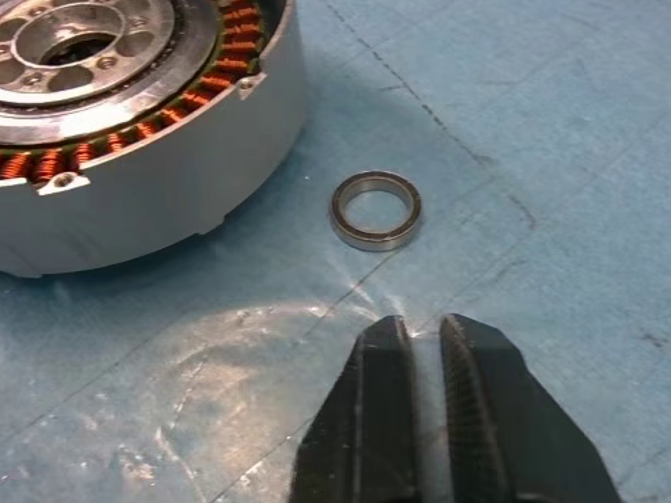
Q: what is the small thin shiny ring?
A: It looks like a thin-section metal ball bearing.
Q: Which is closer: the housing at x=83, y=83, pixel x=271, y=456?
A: pixel x=271, y=456
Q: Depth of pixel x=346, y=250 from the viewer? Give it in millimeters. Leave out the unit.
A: 118
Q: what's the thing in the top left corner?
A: It's a round grey motor housing with its stator and coils exposed.
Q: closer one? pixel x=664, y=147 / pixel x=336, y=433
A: pixel x=336, y=433
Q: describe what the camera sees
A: A dark two-fingered gripper points at a thin metal ring bearing on a scuffed blue surface, with an open grey motor partly in view beside it.
